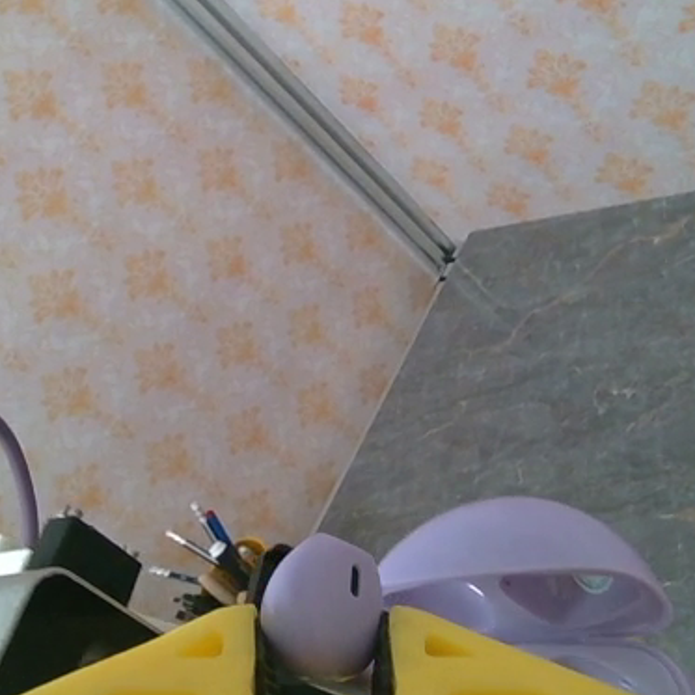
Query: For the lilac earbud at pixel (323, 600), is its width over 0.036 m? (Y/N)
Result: N
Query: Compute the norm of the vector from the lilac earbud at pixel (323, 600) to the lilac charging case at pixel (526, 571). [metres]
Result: Close to 0.033 m.
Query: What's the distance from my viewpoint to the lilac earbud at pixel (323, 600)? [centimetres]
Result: Depth: 8.4 cm.
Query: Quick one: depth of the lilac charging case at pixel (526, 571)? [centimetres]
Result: Roughly 10.1 cm from the viewpoint.
